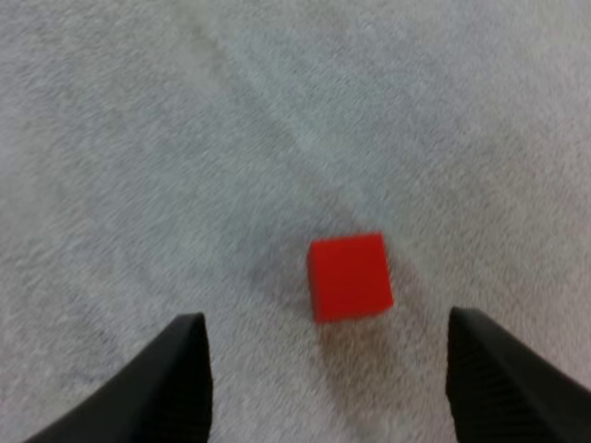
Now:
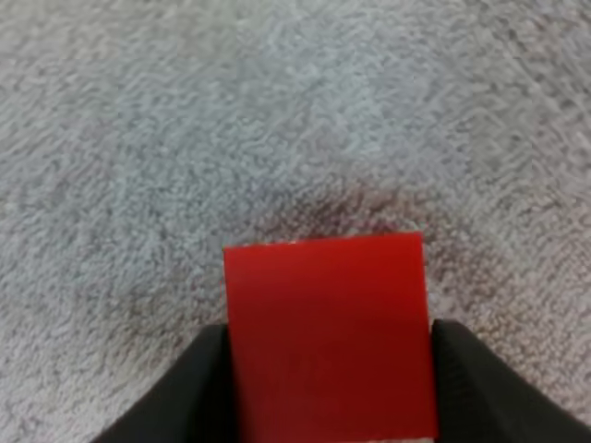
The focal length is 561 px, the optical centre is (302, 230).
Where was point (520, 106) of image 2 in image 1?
[421, 205]
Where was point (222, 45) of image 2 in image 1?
[302, 169]
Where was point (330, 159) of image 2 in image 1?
[344, 219]
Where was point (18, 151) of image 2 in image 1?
[211, 203]
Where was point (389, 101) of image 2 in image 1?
[369, 198]
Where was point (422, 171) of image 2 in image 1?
[382, 227]
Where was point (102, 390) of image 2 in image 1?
[236, 312]
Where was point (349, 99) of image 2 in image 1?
[353, 195]
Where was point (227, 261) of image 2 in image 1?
[310, 246]
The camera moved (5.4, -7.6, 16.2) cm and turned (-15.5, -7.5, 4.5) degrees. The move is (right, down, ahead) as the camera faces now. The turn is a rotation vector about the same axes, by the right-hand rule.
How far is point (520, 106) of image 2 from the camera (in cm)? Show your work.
Match in image 1: (421, 205)
Lens distortion: small
Without the rotation = (421, 205) rotated by (15.5, 7.5, -4.5) degrees = (501, 29)
Shift in y = 29 − 106 = -77 px
Pixels from centre = 29 − 230 = -201 px
Depth = (focal length × move down − pixels from centre × move ahead) / shift = (561 × (-7.6) − (-201) × 16.2) / (-77) = (-4263.6 − (-3256.2)) / (-77) = -1007.4 / (-77) = 13.1 cm
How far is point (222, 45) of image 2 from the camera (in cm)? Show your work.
Match in image 1: (302, 169)
Lens distortion: small
Without the rotation = (302, 169) rotated by (15.5, 7.5, -4.5) degrees = (367, 3)
Shift in x = 367 − 222 = 145 px
Pixels from centre = 367 − 302 = 65 px
Depth = (focal length × move right − pixels from centre × move ahead) / shift = (561 × 5.4 − 65 × 16.2) / 145 = (3029.4 − 1053) / 145 = 1976.4 / 145 = 13.6 cm
